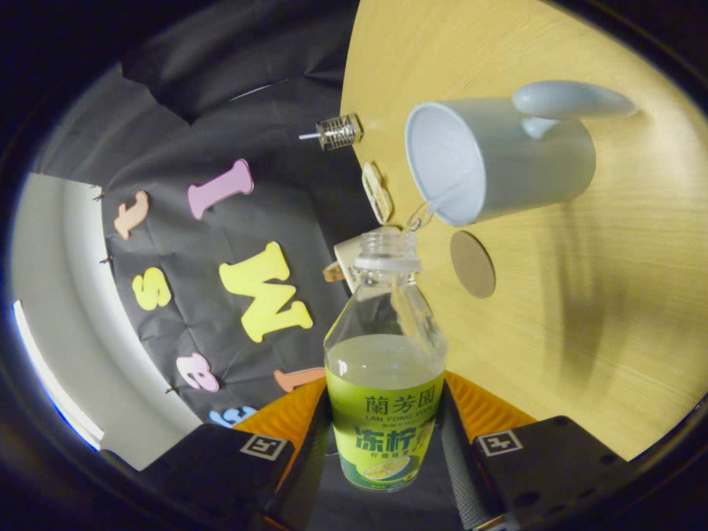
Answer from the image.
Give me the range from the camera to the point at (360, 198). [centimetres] 80.6 centimetres
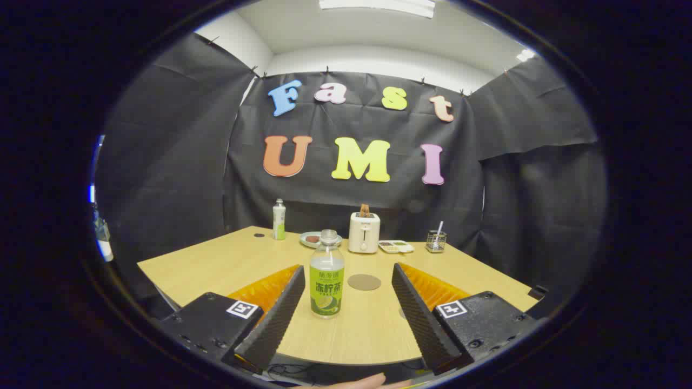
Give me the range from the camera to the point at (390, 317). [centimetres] 27.2 centimetres
